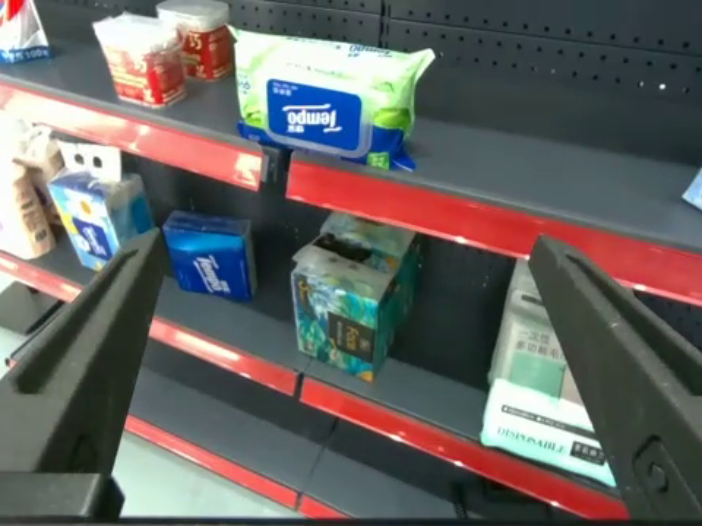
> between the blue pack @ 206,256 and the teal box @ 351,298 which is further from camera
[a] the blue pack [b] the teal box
[a]
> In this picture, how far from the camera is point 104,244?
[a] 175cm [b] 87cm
[b]
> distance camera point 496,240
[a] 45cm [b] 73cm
[a]
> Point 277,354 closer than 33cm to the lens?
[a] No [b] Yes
[a]
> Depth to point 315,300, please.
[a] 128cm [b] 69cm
[b]
